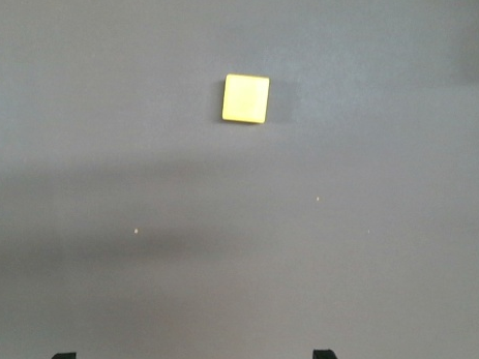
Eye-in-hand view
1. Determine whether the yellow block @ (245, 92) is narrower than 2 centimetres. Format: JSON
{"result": false}
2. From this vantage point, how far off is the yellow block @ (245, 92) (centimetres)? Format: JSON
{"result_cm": 45.4}
